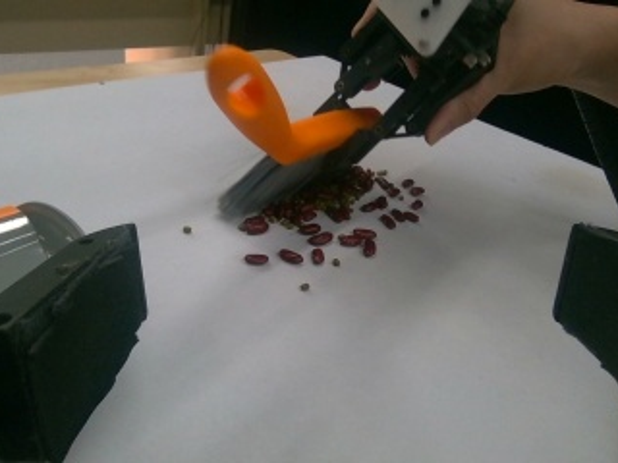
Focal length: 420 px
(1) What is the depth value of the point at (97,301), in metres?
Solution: 0.072 m
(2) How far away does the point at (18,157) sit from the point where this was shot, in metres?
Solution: 0.294 m
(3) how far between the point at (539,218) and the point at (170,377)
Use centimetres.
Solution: 34.9 cm
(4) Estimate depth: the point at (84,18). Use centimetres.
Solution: 137.4 cm
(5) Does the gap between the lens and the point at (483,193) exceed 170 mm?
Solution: yes
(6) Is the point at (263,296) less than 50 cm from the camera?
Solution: yes
